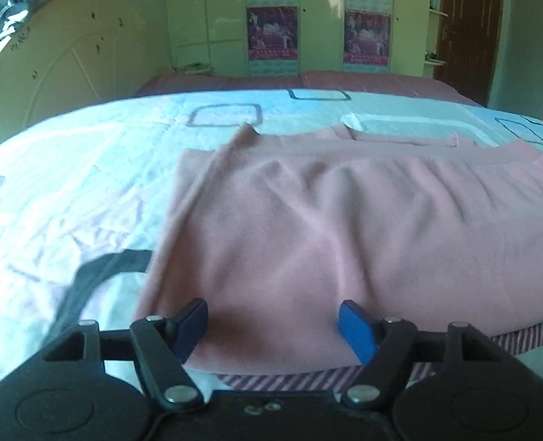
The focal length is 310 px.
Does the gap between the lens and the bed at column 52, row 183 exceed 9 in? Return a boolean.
true
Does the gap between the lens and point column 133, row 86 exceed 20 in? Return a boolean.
true
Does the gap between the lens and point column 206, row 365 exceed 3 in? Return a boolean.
true
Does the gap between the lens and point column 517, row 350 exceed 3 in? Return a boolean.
true
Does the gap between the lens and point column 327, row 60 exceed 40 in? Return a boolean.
true
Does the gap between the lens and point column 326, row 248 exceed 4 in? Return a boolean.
true
